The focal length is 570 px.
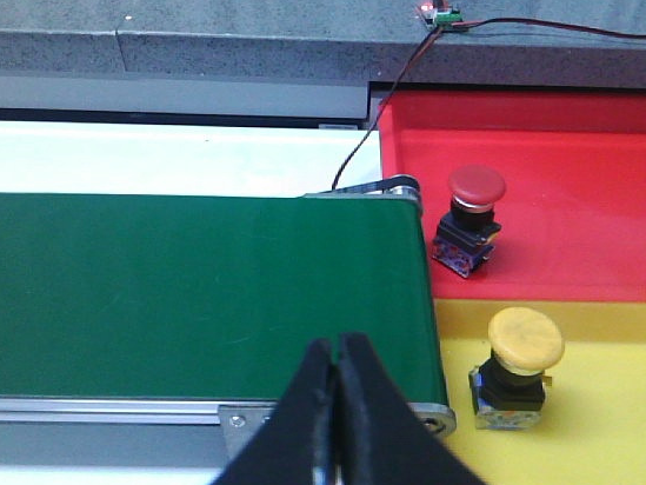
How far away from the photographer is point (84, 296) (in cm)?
32.8

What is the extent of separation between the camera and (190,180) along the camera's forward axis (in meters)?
0.511

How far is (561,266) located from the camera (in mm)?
429

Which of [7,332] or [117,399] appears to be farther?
[7,332]

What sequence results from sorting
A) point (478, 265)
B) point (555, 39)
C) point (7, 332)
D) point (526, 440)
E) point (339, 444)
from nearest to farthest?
point (339, 444) < point (7, 332) < point (526, 440) < point (478, 265) < point (555, 39)

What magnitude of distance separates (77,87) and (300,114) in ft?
0.701

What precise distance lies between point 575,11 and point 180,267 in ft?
1.451

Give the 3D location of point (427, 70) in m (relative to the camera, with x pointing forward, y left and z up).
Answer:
(0.509, -0.093, 0.154)

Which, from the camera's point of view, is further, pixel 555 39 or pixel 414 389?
pixel 555 39

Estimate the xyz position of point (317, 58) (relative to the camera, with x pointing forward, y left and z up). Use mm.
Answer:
(507, 5, 163)

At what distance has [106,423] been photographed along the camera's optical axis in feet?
0.955

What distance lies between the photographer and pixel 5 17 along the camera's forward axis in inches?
20.56

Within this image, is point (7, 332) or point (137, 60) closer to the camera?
point (7, 332)

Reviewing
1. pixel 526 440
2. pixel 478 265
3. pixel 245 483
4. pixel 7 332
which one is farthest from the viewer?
pixel 478 265

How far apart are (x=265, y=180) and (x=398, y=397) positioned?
43.5 cm

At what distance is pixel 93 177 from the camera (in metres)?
0.513

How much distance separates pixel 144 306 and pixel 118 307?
0.014m

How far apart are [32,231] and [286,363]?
0.615 feet

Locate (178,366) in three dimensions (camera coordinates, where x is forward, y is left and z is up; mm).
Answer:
(295, 73, -62)

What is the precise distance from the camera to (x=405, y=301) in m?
0.322

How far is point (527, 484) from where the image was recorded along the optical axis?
31.6cm

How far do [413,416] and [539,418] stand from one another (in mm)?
276

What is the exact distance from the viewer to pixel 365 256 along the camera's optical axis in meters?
0.348
